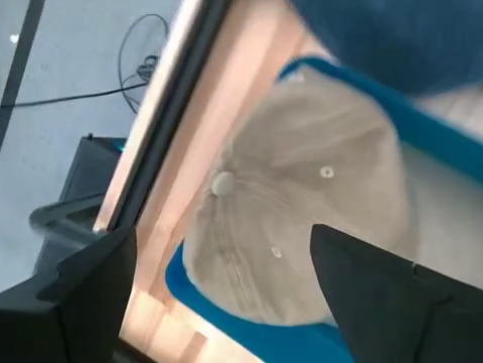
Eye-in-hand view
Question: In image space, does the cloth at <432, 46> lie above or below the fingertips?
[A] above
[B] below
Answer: [A]

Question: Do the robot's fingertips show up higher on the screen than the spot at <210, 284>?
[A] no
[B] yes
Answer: [B]

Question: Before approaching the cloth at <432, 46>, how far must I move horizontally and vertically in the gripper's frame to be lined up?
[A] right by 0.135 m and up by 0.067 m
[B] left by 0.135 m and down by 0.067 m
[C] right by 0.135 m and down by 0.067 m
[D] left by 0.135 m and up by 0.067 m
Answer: [A]

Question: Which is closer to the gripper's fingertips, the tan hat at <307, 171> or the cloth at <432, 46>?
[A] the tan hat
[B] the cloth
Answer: [A]

